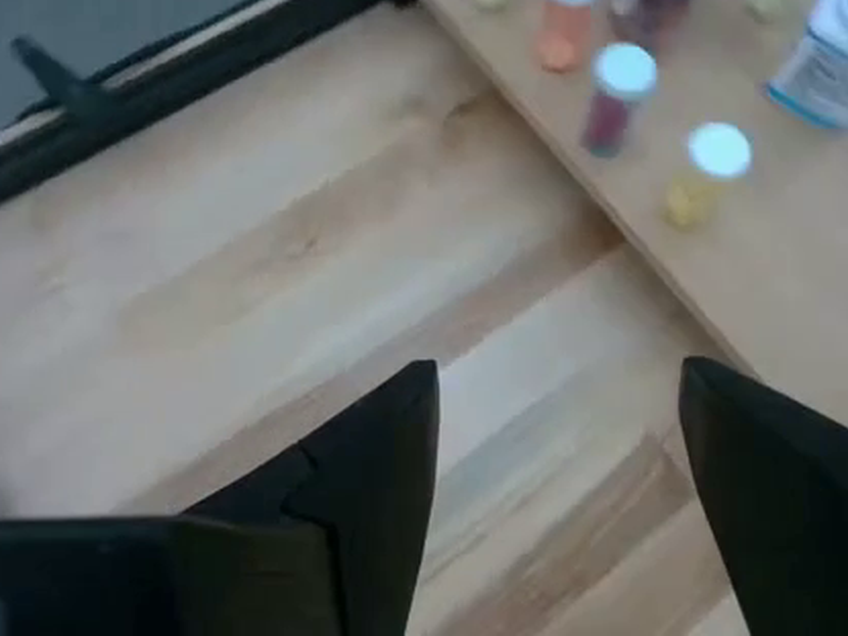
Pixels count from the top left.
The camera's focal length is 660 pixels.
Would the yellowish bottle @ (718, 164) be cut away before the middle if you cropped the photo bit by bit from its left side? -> No.
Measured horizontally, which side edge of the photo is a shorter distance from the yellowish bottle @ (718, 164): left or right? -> Right.
